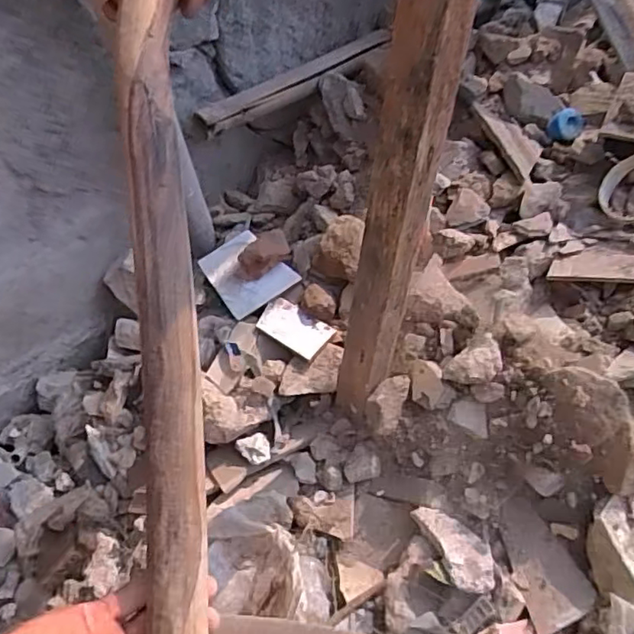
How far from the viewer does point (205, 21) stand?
1.014 meters

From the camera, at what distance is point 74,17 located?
82.7cm

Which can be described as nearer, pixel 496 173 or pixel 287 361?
pixel 287 361

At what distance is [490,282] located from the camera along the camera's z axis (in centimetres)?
94.0

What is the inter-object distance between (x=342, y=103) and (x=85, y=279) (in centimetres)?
59.5

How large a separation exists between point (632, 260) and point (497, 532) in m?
0.430

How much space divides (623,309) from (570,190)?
27.0cm

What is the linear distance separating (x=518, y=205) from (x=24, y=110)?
30.52 inches

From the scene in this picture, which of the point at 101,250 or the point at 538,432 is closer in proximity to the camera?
the point at 538,432

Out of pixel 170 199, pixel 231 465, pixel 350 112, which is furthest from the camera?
pixel 350 112

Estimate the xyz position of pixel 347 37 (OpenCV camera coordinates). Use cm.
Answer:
(6.7, -60.9, 129.7)

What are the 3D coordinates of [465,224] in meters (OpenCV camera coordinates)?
(0.248, -0.155, 0.996)

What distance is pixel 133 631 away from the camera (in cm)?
38.7

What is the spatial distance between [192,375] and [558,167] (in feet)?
2.947

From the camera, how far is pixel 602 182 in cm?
96.4

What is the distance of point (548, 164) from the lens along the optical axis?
105.3cm

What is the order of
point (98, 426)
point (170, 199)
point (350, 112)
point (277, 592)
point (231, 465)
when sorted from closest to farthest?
point (170, 199) → point (277, 592) → point (231, 465) → point (98, 426) → point (350, 112)

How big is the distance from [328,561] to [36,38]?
31.95 inches

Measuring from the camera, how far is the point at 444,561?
28.68 inches

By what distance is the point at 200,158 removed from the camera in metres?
1.159

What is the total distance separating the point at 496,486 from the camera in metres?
0.797

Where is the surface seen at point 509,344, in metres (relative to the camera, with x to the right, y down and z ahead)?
(0.263, 0.037, 0.814)

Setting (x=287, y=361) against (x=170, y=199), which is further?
(x=287, y=361)
